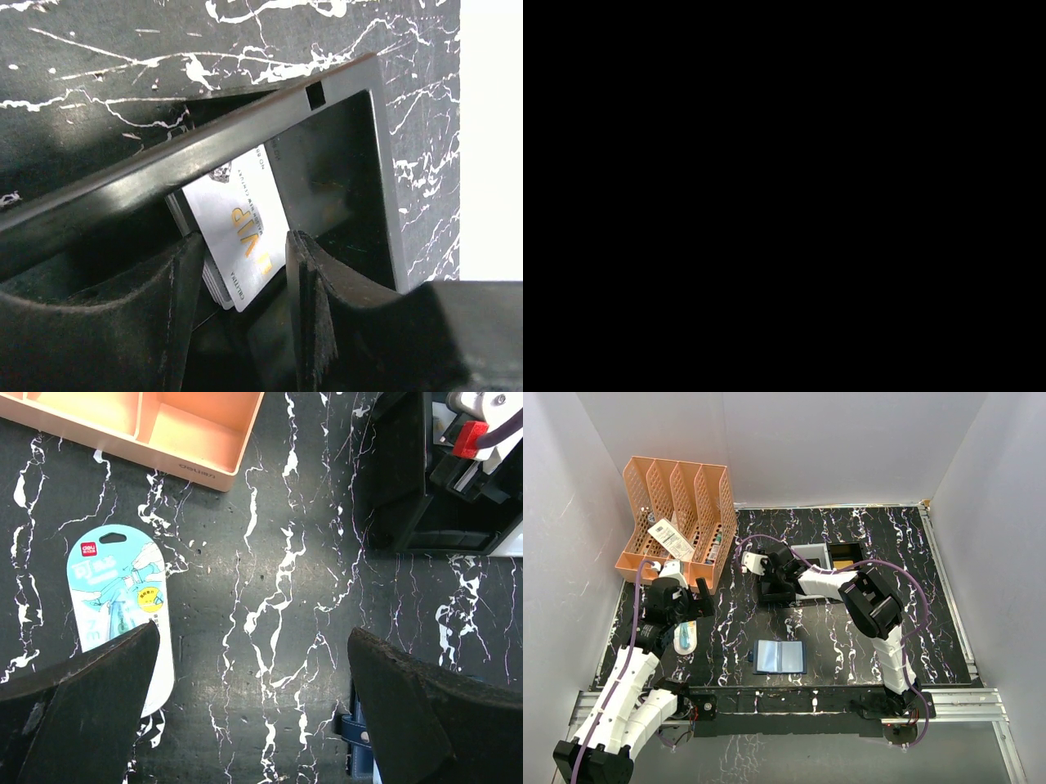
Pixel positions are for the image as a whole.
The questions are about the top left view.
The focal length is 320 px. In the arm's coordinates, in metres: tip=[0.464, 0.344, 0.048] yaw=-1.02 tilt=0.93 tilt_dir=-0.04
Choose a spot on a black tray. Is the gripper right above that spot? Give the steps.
Black tray: at (245, 122)
Spot straight below the gripper: (235, 231)
Gap right in the picture: about -0.038 m, after correcting for the viewing angle (in raw pixels, the point is right of the landing spot)
Gap up in the picture: about 0.045 m
Picture right, in the arm's axes = (cos(yaw), sin(yaw)) = (cos(-1.02), sin(-1.02)) = (0.523, -0.852)
Picture up, in the arm's axes = (-sin(yaw), cos(yaw)) = (0.852, 0.523)
Move = gap right * picture right + gap up * picture up = -0.038 * (0.523, -0.852) + 0.045 * (0.852, 0.523) = (0.018, 0.056) m
Goal = tip + move = (0.464, 0.344) + (0.018, 0.056) = (0.482, 0.400) m
Length of the move = sqrt(0.018^2 + 0.056^2) = 0.059 m
Lined up (within 0.02 m)? 0.059 >= 0.02, so no
